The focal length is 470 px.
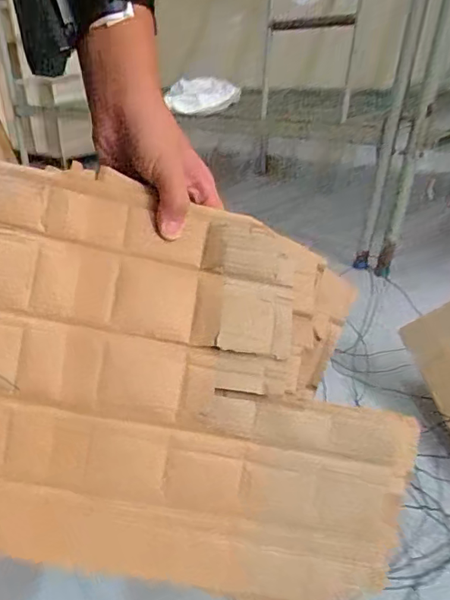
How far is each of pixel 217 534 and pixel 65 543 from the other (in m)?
0.121

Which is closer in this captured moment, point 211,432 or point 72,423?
point 72,423

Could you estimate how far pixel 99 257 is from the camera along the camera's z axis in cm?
35.5

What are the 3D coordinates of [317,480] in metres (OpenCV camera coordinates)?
(0.073, 0.145, 0.371)

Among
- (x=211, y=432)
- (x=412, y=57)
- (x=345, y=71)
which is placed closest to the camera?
(x=211, y=432)

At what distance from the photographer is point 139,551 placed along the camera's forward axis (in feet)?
1.075

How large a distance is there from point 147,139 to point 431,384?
30.43 inches

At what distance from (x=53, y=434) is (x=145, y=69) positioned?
0.288 meters

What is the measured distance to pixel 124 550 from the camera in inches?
12.82

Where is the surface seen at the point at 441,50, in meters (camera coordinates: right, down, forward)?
(0.468, -0.546, 1.294)

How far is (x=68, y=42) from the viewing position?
0.389 meters

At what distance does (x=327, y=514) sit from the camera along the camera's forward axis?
0.367 m

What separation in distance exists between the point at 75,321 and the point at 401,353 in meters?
0.843

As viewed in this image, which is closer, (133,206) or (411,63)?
(133,206)

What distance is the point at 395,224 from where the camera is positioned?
4.552 ft

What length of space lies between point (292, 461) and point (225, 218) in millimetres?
203

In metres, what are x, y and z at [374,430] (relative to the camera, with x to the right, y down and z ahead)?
(0.117, 0.107, 0.387)

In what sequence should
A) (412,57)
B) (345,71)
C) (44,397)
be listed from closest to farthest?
1. (44,397)
2. (412,57)
3. (345,71)

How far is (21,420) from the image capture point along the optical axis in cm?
31.8

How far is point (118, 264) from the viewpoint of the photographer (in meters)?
0.359

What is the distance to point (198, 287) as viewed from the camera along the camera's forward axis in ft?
1.236

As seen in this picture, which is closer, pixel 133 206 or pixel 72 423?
pixel 72 423

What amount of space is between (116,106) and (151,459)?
276mm
